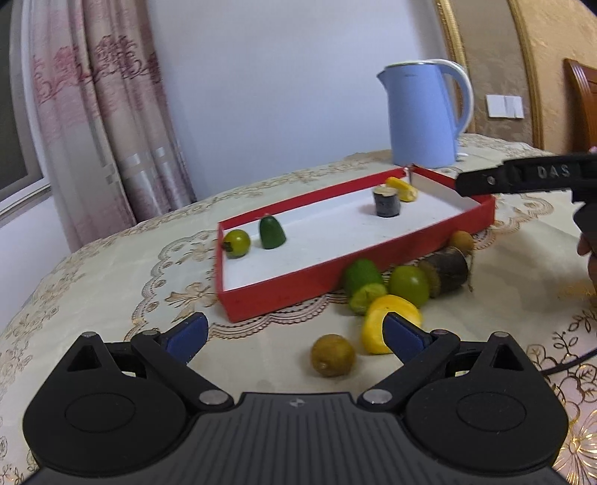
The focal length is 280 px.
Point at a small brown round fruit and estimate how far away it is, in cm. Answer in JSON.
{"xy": [332, 352], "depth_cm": 16.4}
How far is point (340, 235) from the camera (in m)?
0.341
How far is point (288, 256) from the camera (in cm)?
32.3
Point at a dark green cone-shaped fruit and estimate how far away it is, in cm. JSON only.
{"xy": [272, 234], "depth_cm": 34.1}
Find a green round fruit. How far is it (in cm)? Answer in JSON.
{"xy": [409, 283], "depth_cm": 19.9}
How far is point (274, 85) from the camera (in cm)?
111.8
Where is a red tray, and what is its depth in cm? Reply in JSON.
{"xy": [243, 302], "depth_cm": 23.2}
